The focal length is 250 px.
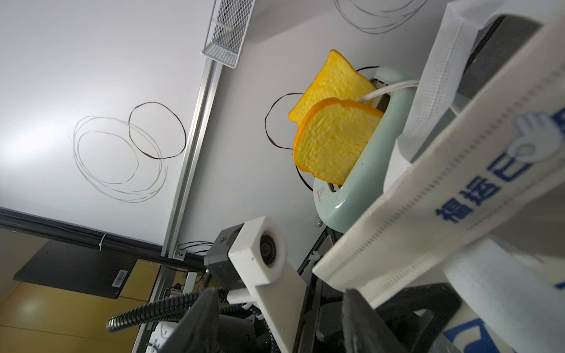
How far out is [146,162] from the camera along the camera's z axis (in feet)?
1.758

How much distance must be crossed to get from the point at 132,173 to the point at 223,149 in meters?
0.216

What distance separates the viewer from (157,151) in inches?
20.63

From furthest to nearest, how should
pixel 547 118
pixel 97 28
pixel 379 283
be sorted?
pixel 97 28 → pixel 379 283 → pixel 547 118

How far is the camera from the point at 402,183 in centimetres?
9.8

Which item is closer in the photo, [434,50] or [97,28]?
[434,50]

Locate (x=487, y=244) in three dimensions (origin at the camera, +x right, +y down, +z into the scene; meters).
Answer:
(0.083, 0.025, 0.102)

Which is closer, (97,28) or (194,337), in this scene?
(194,337)

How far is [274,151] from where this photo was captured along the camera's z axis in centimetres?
53.8

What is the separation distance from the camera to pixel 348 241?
0.391ft

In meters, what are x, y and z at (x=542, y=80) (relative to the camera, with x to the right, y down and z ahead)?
(0.073, -0.025, 0.068)

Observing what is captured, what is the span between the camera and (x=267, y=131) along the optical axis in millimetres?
513

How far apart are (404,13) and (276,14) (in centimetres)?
21.9

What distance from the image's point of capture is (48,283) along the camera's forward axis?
597 mm

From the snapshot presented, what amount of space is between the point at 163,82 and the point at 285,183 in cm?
32.2

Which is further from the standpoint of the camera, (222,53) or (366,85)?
(222,53)

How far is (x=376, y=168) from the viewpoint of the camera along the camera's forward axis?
0.970ft

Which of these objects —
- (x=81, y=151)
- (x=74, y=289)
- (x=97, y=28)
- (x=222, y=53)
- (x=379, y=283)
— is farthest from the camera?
(x=74, y=289)

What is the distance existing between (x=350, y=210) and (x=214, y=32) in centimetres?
32.7

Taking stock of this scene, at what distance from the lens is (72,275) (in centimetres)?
62.8

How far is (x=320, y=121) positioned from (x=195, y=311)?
24.8 cm

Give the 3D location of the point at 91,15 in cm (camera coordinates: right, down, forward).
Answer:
(-31.3, -24.7, 38.5)

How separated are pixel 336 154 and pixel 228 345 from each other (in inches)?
8.76
